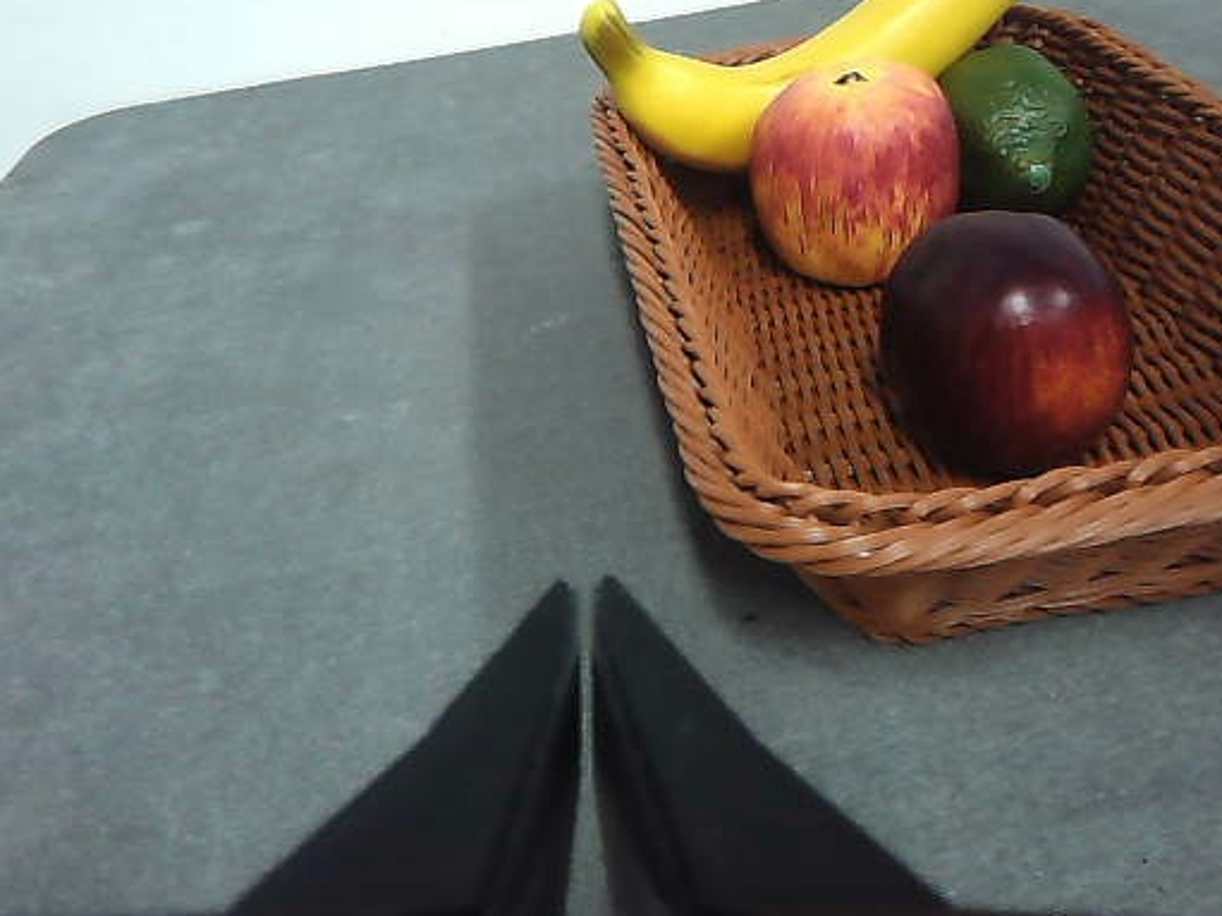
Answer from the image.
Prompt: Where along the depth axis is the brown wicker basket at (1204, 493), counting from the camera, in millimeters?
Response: 204 mm

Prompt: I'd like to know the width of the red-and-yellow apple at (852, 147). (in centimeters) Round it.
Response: 7 cm

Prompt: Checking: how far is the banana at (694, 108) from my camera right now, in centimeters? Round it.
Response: 39 cm

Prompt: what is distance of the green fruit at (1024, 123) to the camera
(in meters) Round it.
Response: 0.37 m

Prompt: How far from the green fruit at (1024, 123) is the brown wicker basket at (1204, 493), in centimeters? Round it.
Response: 20 cm

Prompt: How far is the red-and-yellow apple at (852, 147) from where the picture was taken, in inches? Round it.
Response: 14 in

